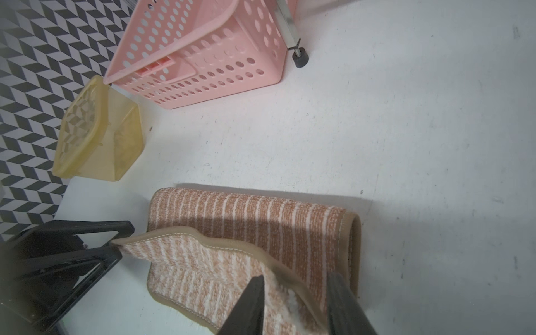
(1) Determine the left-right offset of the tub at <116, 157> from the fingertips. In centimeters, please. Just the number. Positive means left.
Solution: 26.4
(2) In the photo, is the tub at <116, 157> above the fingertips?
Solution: yes
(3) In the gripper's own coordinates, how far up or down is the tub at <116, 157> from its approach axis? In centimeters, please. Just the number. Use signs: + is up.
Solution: -3.0
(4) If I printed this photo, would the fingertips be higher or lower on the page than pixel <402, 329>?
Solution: higher
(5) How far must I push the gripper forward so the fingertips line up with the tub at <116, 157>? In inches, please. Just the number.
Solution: 8.8
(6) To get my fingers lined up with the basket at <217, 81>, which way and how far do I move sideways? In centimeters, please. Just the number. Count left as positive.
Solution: 6.7
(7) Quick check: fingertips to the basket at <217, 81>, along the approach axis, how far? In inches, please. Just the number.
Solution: 6.7
